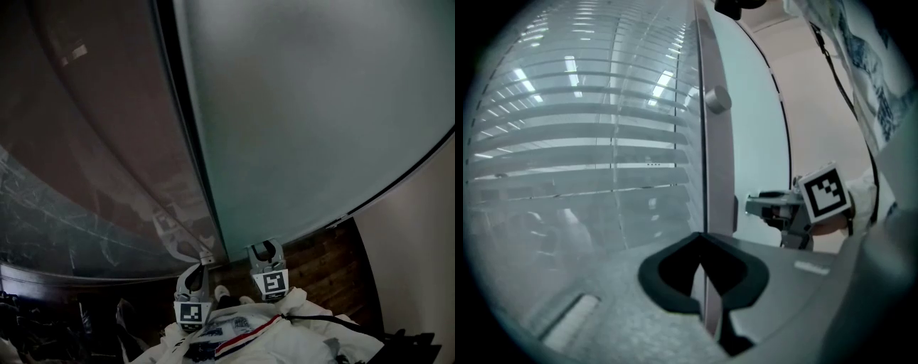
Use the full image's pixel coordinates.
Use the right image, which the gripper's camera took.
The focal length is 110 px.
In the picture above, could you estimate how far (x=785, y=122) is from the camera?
1.935 ft

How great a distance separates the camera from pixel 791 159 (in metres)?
0.60
